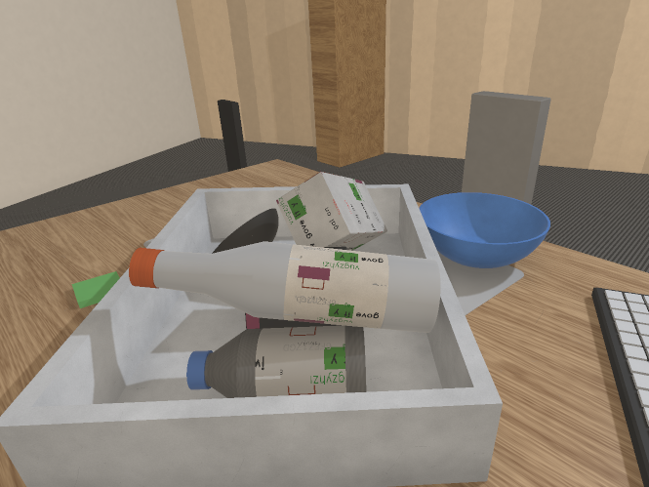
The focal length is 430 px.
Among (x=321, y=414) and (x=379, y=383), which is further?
(x=379, y=383)

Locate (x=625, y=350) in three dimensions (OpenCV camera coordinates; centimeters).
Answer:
(27.3, 9.7, 36.1)

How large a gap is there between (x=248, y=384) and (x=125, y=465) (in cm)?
8.7

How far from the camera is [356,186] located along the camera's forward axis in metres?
0.533

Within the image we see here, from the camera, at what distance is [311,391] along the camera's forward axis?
320mm

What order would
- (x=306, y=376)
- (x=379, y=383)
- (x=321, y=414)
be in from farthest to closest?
(x=379, y=383) → (x=306, y=376) → (x=321, y=414)

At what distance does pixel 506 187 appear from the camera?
75.39 inches

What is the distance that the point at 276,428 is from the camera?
0.263 meters

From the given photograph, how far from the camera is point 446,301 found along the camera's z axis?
34.6cm

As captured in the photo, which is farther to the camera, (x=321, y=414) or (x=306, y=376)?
(x=306, y=376)

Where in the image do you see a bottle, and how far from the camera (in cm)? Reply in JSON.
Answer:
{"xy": [303, 283], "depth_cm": 31.3}

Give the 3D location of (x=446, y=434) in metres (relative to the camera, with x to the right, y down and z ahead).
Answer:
(0.078, 0.121, 0.263)

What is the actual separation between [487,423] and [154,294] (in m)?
0.336

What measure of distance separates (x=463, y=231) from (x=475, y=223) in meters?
0.023

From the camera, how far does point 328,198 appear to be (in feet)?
1.502

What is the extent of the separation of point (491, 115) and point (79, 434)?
6.394 feet

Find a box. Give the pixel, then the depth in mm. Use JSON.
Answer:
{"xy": [331, 213], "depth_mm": 457}

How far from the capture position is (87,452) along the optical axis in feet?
0.901

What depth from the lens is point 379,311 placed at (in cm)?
31.6
